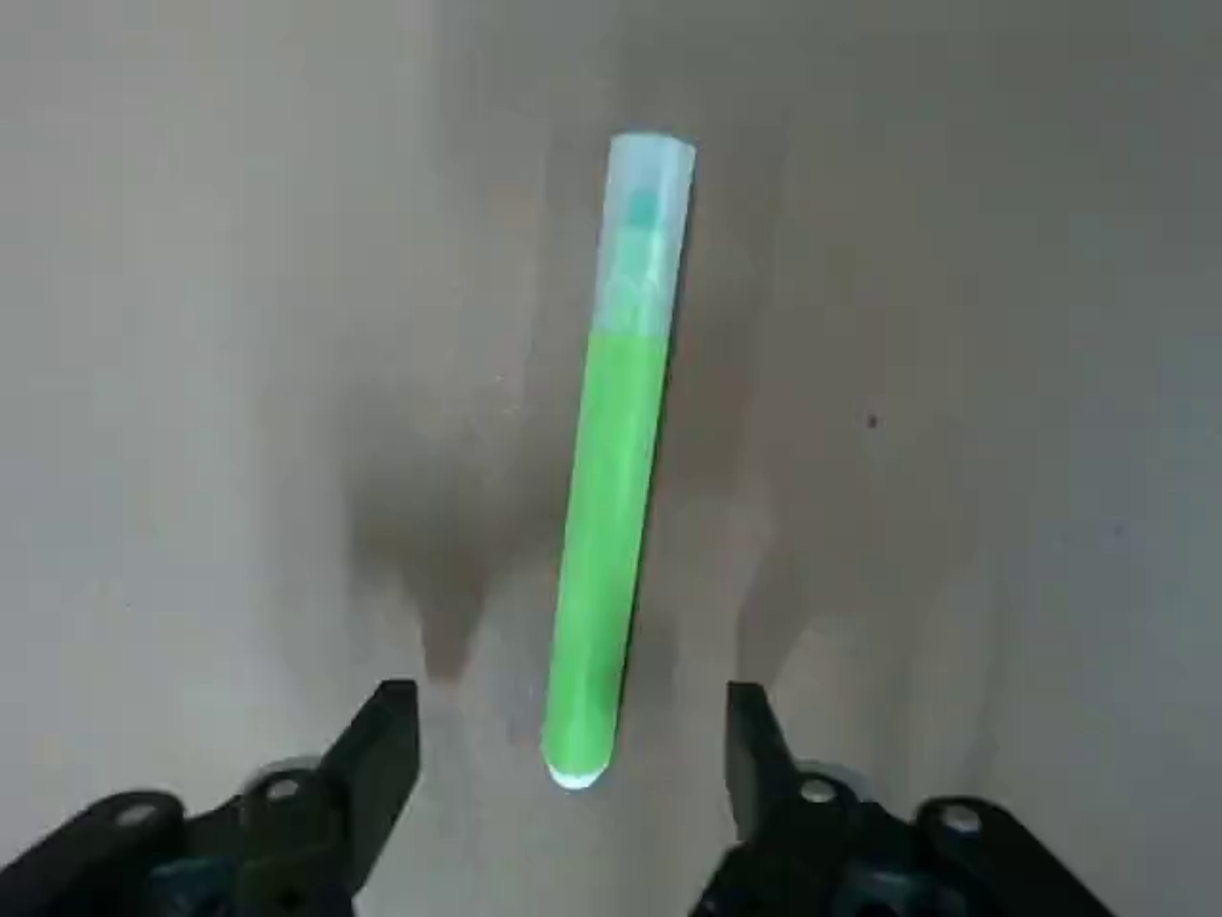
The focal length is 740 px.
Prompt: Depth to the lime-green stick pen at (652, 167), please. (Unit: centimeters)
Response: About 13.1cm

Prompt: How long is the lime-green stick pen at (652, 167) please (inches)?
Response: About 5.2in

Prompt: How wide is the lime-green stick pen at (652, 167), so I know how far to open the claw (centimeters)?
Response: About 1.5cm

